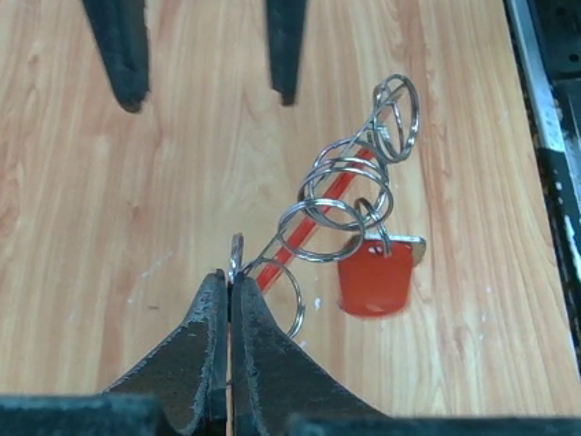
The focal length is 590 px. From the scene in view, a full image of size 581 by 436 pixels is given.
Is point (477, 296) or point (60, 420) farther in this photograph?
point (477, 296)

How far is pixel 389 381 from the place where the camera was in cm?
33.5

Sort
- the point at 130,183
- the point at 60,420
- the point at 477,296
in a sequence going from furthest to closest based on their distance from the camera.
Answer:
the point at 130,183, the point at 477,296, the point at 60,420

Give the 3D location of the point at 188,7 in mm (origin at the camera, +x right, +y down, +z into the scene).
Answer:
(-84, -172, 478)

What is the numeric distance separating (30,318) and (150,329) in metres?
0.085

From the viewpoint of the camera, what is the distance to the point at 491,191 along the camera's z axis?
0.377 m

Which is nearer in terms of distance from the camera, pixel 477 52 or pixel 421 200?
pixel 421 200

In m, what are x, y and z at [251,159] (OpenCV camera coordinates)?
(-0.028, -0.040, 0.408)

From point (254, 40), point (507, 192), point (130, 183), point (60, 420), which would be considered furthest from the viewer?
point (254, 40)

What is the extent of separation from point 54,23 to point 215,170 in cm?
21.8

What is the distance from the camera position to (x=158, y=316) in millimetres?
367

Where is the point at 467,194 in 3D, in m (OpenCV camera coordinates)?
(0.108, -0.015, 0.378)

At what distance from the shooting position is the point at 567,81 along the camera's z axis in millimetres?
404

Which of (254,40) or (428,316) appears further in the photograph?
(254,40)

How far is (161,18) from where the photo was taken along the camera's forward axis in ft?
1.566

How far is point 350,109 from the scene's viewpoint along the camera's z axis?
1.364ft

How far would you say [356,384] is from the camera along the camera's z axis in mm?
336

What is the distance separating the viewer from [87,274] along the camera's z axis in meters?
0.386

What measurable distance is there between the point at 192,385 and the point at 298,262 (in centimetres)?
29.1

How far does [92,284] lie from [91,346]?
0.136ft

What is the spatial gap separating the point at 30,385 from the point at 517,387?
0.285 meters

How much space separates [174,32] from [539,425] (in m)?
0.474

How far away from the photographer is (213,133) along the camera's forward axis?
0.422 metres
